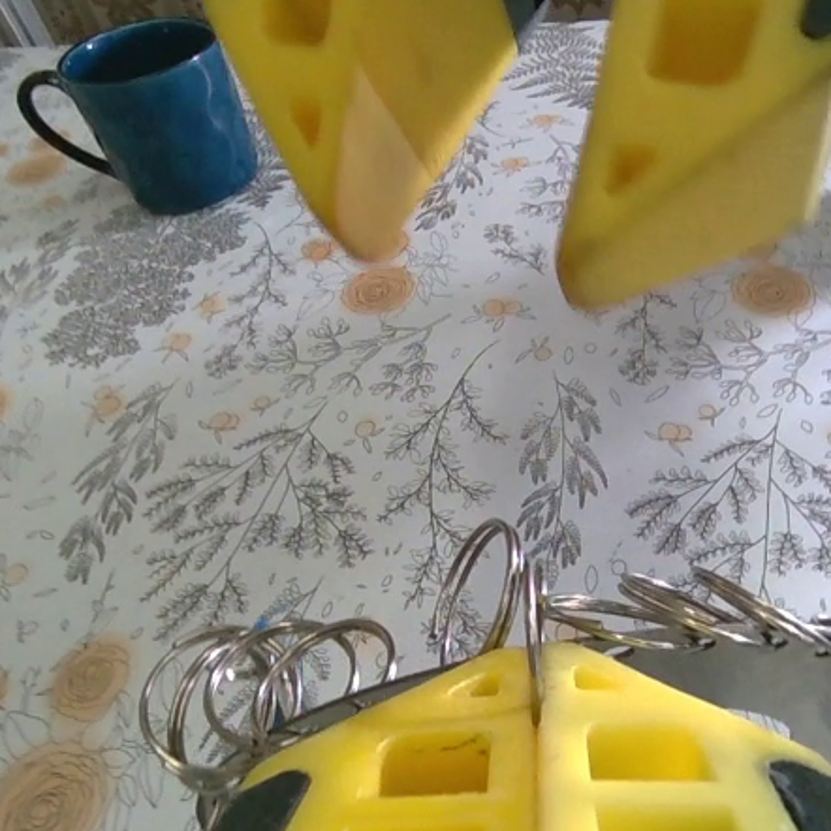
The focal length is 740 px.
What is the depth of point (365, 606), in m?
0.27
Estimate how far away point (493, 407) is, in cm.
32.8
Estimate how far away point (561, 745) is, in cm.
6.7
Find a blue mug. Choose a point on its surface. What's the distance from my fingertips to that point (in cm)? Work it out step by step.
Where the fingertips would meet: at (539, 684), depth ≈ 9.4 cm
Blue mug: at (153, 91), depth ≈ 38.9 cm
Ahead = object depth - fingertip depth = 38.9 - 9.4 = 29.5 cm
Right of the fingertips ≈ -20.2 cm
Down from the fingertips ≈ -20.9 cm
Straight-line distance = √(ahead² + right² + down²) = √(29.5² + (-20.2)² + (-20.9)²) = 41.4 cm
